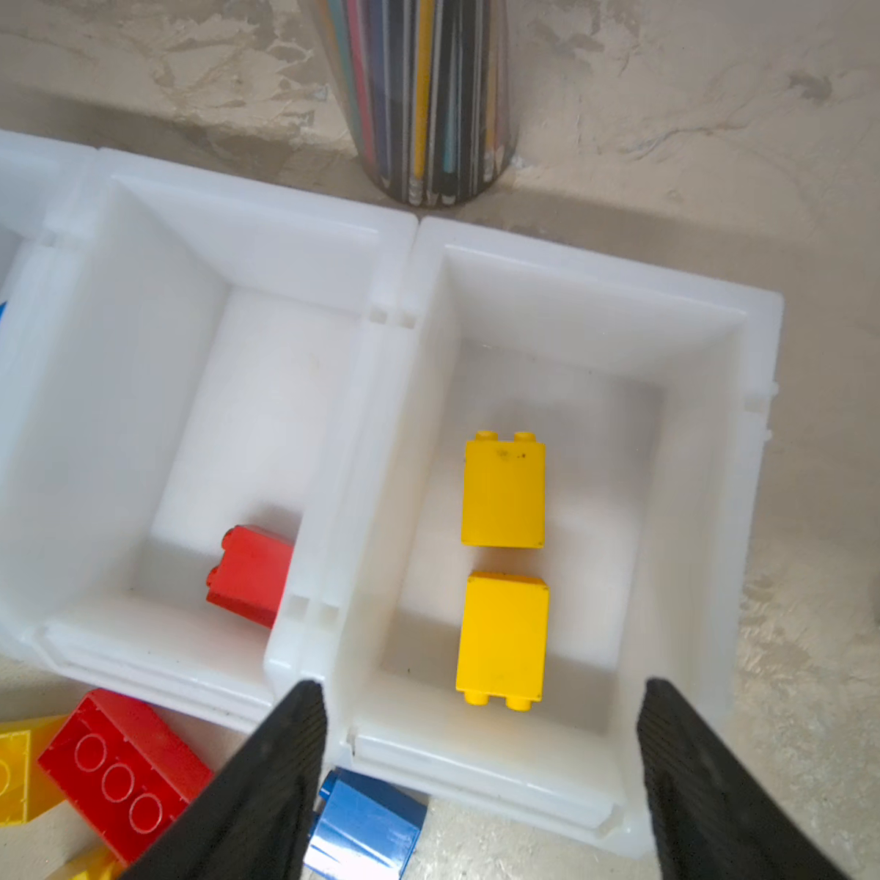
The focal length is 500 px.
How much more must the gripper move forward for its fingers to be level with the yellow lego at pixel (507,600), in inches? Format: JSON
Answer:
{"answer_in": 3.1}
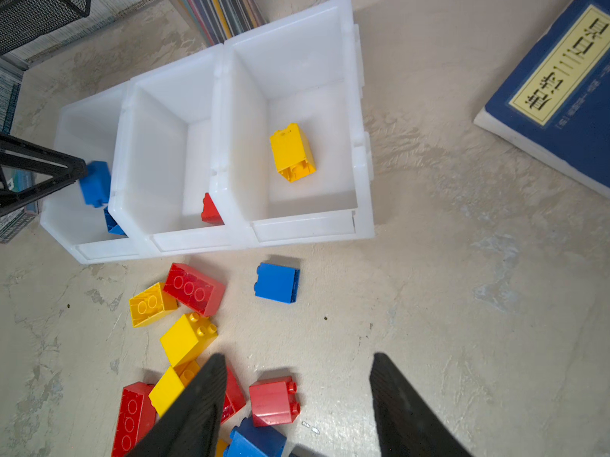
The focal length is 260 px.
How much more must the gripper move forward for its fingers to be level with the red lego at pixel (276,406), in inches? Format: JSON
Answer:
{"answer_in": 3.0}
